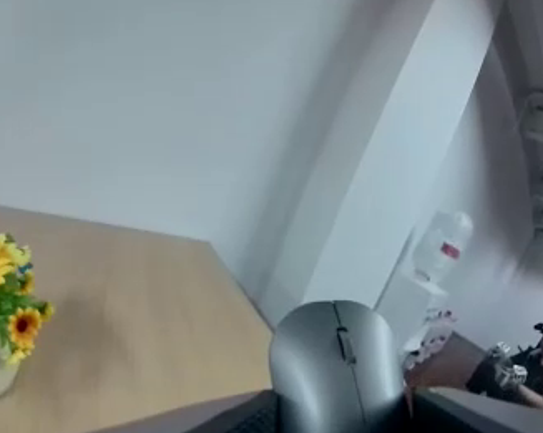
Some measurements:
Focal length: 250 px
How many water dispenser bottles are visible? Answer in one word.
One
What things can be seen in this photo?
Computer mouse, table, flowers, water dispenser, wall
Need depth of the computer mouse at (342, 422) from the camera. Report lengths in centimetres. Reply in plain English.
About 7.4 cm from the camera.
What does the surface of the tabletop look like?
It is a smooth, light tan surface with a wood-like look.
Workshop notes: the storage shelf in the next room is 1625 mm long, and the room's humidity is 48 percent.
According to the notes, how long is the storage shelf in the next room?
The storage shelf is 1625 mm long.
